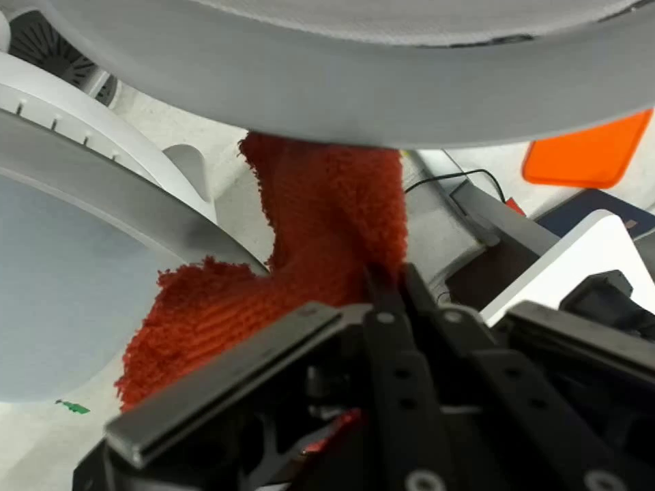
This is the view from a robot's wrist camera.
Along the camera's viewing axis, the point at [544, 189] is 152.3 cm out.
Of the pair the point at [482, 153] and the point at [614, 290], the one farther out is the point at [482, 153].
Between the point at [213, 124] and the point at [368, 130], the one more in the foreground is the point at [368, 130].
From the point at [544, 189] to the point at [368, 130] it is 147.1 cm.
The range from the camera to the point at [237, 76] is 18.3 cm.
